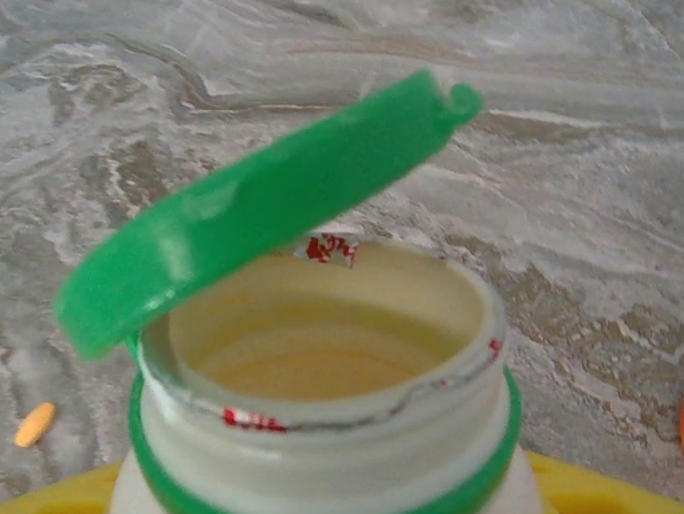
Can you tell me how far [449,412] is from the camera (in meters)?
0.06

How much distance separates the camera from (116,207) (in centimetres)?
23.1

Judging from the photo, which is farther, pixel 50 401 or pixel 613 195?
pixel 613 195

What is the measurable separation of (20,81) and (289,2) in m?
0.16

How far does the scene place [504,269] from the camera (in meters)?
0.20

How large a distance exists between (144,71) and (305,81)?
0.298ft

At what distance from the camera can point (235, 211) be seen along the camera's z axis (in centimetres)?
5.3

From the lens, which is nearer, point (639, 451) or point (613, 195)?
point (639, 451)

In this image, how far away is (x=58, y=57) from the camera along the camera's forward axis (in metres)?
0.30

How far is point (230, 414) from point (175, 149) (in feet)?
0.73

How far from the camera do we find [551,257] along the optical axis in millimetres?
205

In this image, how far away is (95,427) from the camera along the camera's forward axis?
0.573 feet

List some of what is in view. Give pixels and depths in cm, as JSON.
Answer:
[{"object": "white bottle", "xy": [331, 482], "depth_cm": 5.1}]

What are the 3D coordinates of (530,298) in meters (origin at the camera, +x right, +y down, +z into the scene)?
(0.069, 0.015, 0.195)

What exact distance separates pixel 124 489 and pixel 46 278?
6.88 inches

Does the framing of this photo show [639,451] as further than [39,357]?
No

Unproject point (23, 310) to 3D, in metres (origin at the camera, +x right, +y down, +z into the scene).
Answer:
(-0.128, 0.021, 0.203)

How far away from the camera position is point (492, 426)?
2.38 inches
